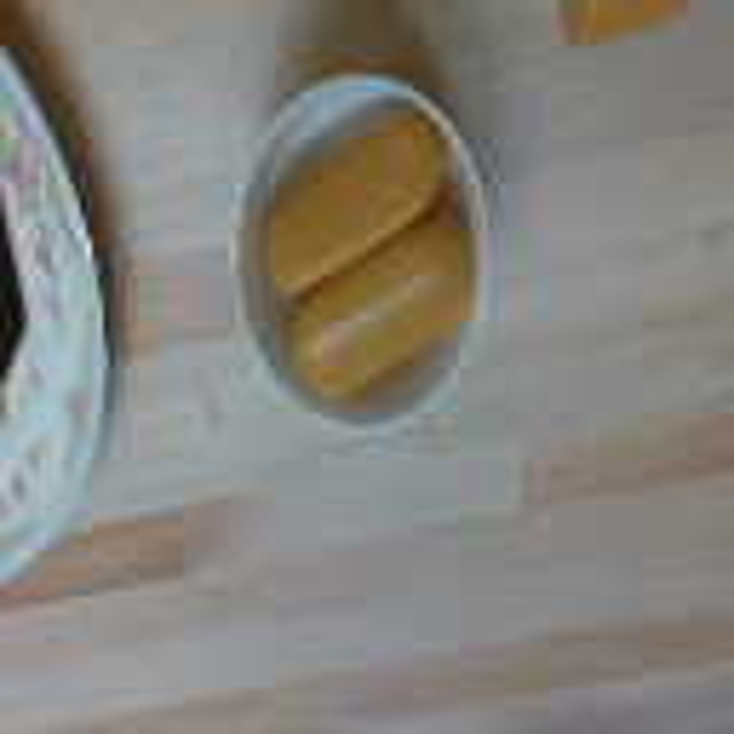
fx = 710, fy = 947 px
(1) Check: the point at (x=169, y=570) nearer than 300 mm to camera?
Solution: no
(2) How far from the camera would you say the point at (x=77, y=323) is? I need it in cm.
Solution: 34.3 cm
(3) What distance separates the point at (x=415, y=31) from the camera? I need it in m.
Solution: 0.307 m
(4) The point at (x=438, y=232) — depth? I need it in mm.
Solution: 300 mm
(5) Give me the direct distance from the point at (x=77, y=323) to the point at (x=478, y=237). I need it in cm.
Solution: 19.4 cm
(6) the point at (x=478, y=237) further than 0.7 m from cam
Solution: no
